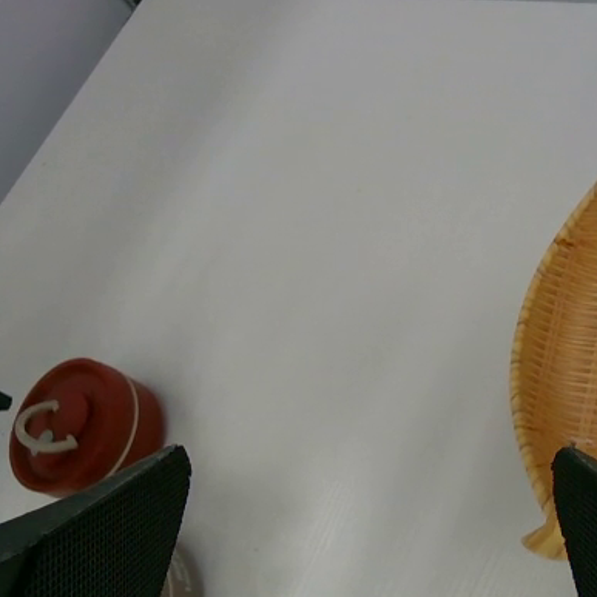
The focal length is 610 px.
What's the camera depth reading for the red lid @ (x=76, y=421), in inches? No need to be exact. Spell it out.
nineteen inches
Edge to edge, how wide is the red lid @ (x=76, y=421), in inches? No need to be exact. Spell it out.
four inches
